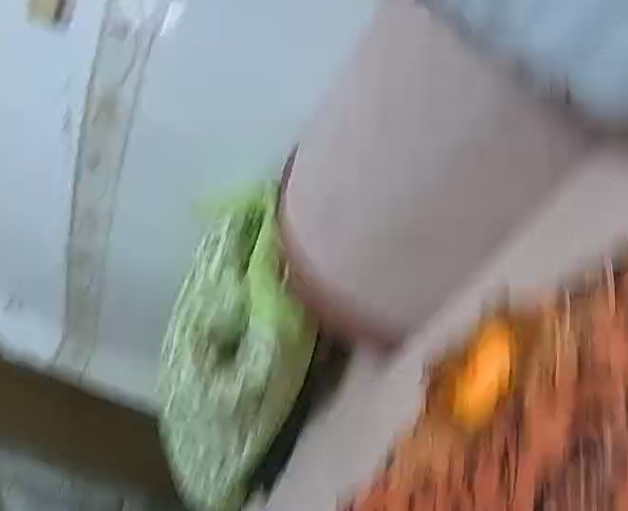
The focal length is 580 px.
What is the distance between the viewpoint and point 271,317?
2.515ft

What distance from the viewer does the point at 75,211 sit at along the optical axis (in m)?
1.177

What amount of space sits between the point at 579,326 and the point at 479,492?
13.0 centimetres

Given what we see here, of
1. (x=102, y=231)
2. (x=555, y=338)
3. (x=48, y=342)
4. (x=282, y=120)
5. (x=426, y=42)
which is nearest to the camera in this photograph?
(x=555, y=338)

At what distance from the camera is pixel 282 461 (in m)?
0.901

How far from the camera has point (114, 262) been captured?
4.141 feet

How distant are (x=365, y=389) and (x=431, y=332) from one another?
0.470 ft

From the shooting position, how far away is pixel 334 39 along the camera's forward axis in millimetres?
811

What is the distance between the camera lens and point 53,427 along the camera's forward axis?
138.7 centimetres

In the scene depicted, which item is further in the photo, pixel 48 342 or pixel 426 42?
pixel 48 342

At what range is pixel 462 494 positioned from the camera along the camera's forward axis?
1.223 feet

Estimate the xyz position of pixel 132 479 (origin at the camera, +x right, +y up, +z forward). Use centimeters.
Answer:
(-49.0, -56.1, 139.8)

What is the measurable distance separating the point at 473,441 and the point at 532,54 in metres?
0.273

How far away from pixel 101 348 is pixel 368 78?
1.199 meters

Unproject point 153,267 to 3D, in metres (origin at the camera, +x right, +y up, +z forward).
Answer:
(-0.349, -0.017, 1.242)

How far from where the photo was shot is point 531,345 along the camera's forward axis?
15.06 inches

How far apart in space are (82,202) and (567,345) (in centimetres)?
104.7

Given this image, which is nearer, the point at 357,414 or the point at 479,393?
the point at 479,393

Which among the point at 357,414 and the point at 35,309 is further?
the point at 35,309

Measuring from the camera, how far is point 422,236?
610 mm

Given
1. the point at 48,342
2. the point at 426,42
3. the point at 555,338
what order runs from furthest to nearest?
the point at 48,342 → the point at 426,42 → the point at 555,338

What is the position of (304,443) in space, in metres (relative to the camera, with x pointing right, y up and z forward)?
(-0.018, -0.279, 0.842)

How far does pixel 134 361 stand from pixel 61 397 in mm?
231
